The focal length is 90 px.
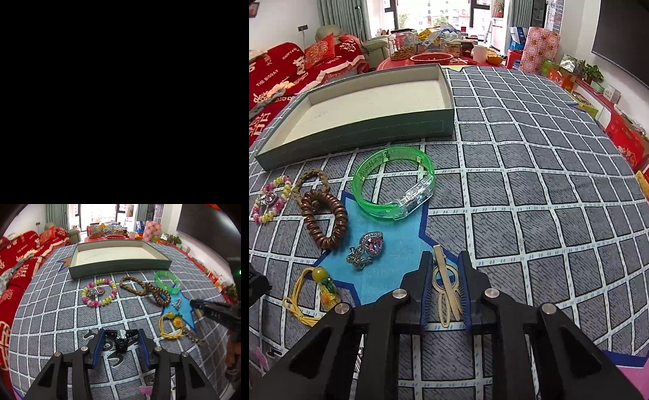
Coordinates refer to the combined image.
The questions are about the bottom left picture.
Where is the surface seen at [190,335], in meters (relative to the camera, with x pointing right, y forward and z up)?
(0.138, 0.143, -0.058)

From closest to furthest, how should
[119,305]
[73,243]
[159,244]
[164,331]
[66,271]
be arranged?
[164,331], [119,305], [66,271], [159,244], [73,243]

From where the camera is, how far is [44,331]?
0.422 feet

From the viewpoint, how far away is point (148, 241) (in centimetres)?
208.4

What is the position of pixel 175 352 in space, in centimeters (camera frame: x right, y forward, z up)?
(9.4, 12.8, -7.8)

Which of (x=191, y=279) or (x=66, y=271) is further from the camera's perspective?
(x=191, y=279)

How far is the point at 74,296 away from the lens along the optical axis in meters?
0.182

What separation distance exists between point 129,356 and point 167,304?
0.132m

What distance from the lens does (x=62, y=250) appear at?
14.12 inches

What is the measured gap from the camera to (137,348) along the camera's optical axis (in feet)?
0.433

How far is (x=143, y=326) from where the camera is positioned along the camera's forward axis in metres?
0.154

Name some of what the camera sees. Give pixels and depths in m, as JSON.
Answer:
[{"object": "open green tray", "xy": [119, 267], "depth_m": 0.223}]

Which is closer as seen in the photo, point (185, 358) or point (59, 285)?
point (185, 358)

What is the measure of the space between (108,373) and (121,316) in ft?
0.321

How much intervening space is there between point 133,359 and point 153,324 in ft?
0.231

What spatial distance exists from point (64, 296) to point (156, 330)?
0.663 ft

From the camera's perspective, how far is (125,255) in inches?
11.90

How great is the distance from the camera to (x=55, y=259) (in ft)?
0.972
